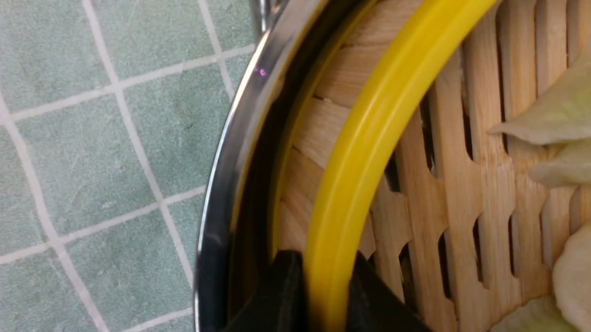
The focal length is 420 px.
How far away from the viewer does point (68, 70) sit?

15.8 centimeters.

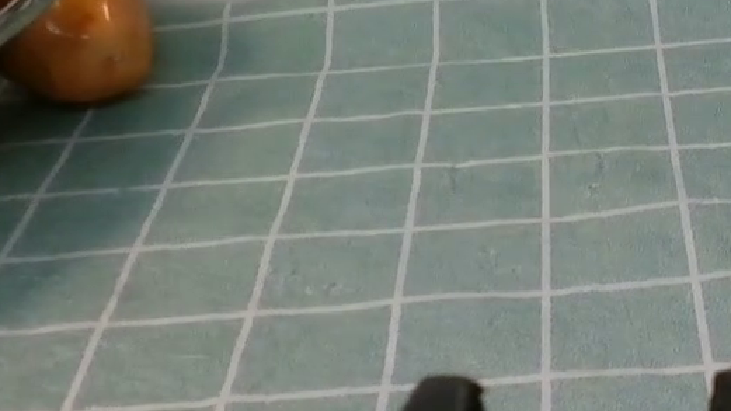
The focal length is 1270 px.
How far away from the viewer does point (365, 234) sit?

43.0 centimeters.

